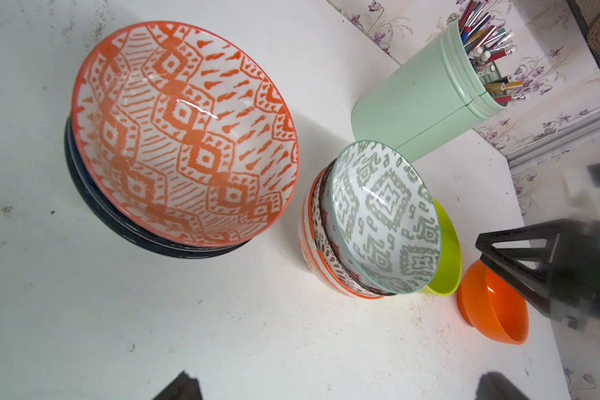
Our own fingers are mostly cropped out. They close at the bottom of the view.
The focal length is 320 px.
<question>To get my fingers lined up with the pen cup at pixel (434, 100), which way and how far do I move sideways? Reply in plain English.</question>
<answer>Something like 3.8 inches to the right.</answer>
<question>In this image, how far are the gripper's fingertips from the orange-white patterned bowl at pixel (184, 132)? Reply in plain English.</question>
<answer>Around 7.2 inches, I'd say.</answer>
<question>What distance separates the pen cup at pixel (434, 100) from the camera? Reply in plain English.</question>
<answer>About 13.2 inches.</answer>
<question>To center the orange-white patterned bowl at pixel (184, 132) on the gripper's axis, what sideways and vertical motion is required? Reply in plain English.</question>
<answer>Move the gripper 4.1 inches to the left and 1.4 inches up.</answer>
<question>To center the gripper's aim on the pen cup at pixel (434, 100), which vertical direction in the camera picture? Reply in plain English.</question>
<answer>Looks like up.</answer>
